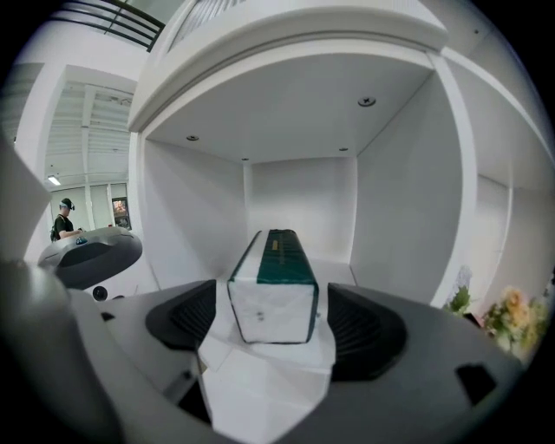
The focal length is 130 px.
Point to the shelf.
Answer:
(399, 199)

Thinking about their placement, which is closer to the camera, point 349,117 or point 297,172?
point 349,117

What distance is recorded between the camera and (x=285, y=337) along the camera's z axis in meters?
0.107

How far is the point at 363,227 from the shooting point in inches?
7.63

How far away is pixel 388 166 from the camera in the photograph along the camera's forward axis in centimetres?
10.7

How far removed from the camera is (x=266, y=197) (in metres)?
0.319

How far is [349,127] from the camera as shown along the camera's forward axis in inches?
4.59

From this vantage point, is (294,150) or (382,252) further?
(294,150)

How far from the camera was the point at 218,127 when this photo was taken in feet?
0.394

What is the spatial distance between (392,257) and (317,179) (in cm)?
21.1

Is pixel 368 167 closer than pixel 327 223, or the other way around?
pixel 368 167

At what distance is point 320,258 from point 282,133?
27.5 cm

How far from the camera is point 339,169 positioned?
24.6cm

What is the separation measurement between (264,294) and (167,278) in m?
0.149

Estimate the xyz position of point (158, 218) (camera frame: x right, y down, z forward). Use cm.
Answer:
(-14.3, -0.3, 13.4)

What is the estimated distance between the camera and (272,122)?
0.119 m

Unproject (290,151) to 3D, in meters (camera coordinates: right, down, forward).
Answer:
(0.031, -0.125, 0.215)

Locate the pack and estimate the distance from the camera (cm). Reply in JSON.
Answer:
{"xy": [277, 290], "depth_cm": 9.3}

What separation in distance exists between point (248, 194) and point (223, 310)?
25.8 centimetres
